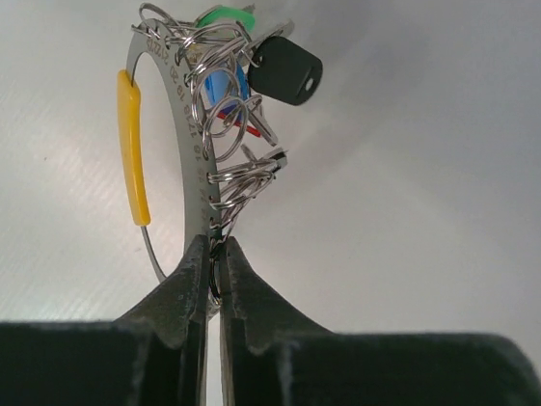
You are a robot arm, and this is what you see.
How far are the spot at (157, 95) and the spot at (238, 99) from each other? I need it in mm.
118 mm.
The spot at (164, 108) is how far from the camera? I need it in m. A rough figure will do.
0.24 m.
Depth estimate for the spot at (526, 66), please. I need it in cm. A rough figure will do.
22 cm.
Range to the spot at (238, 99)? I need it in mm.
136 mm.
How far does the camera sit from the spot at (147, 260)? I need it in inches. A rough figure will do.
10 in.
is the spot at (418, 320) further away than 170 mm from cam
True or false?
True.
